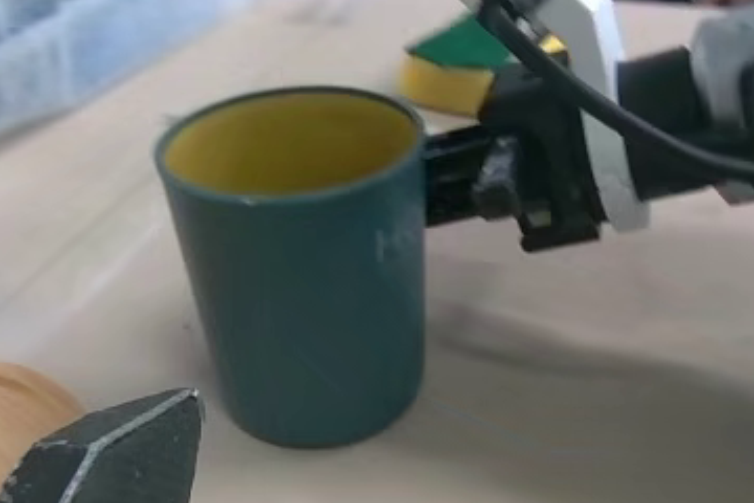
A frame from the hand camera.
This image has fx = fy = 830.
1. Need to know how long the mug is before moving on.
11.4cm or so.
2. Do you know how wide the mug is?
Roughly 7.1cm.
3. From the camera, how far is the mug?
Estimated at 22.6cm.
